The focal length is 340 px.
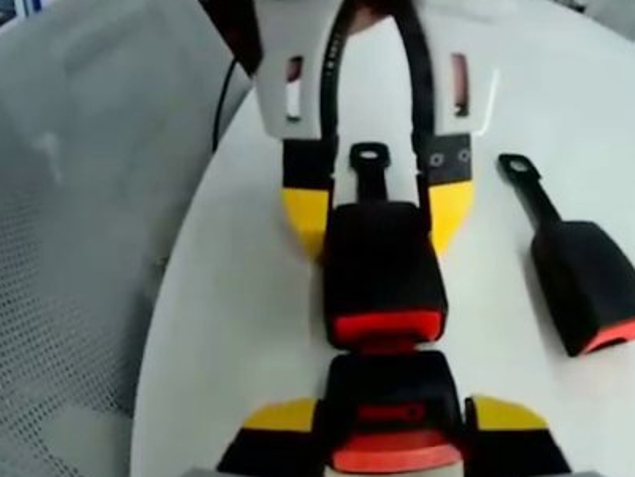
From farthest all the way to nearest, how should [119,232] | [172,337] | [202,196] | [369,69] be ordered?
[369,69] > [202,196] > [119,232] > [172,337]

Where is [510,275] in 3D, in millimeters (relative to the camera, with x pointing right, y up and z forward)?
(99, -19, 152)

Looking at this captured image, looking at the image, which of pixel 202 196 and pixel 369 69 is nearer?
pixel 202 196

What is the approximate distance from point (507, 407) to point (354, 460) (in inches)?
2.11

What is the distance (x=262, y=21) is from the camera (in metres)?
0.104

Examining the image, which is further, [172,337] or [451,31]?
[172,337]

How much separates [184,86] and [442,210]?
242mm

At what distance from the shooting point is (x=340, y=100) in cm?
28.8

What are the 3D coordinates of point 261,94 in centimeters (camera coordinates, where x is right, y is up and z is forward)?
(-2.4, 5.7, 12.4)

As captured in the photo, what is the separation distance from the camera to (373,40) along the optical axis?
41.1 cm

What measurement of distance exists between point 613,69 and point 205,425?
2.512 ft

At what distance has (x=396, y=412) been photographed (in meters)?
0.099

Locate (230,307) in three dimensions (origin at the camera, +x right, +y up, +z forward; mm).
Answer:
(-44, -34, 164)

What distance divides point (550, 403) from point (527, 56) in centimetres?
48.8

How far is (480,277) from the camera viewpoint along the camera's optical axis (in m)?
0.155

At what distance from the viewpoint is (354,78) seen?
32.2cm

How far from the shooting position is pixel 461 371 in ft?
0.415

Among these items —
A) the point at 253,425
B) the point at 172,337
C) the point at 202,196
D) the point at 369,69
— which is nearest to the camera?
the point at 253,425

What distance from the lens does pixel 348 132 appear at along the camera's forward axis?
9.87 inches

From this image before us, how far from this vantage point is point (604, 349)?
115 mm

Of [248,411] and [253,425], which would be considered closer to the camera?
[253,425]

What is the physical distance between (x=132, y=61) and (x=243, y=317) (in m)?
0.215

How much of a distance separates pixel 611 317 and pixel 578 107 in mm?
302
